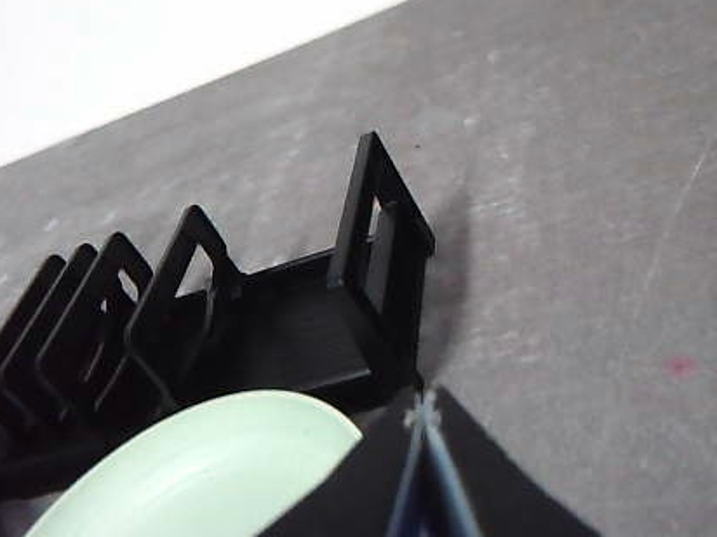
Q1. Guess how far pixel (437, 242) is from the lens. [centimetres]
A1. ~44.0 cm.

Q2. Do you think pixel (155, 11) or pixel (611, 129) is closer to the camera?
A2. Pixel (611, 129).

Q3. how much further is pixel (667, 110) than pixel (335, 265) from the cam
[centimetres]
A3. ~9.8 cm.

Q4. Measure pixel (611, 129) to pixel (335, 265), straight line. [centimetres]
A4. ~20.5 cm.

Q5. Depth estimate for pixel (214, 235), please. [centimetres]
A5. ~45.8 cm.

